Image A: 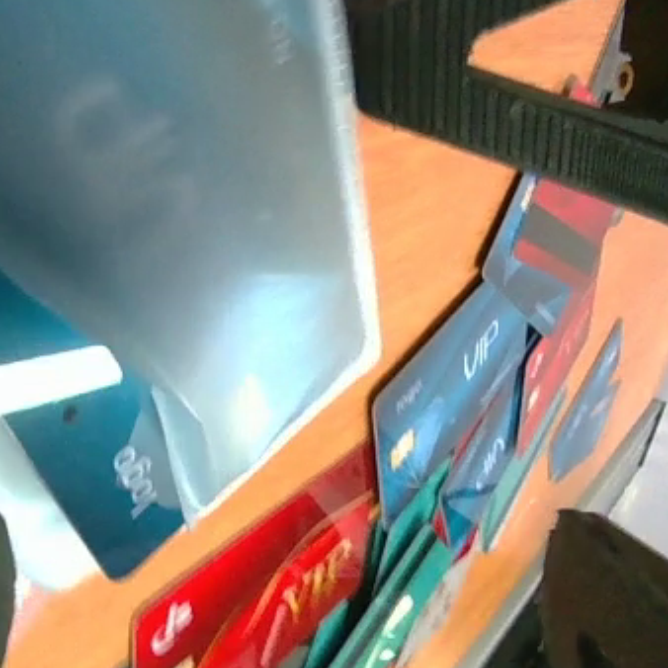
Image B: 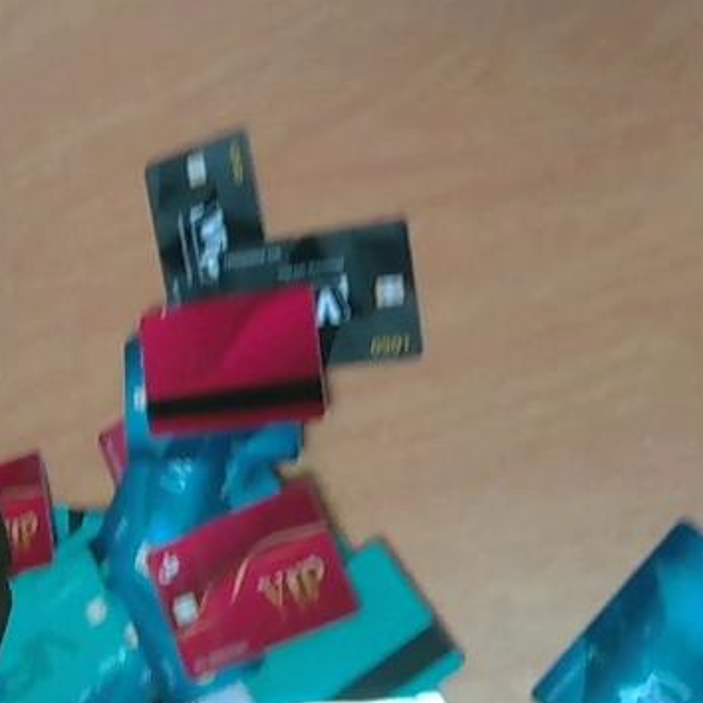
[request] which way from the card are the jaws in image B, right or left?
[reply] right
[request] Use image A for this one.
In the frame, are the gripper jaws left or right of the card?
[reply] right
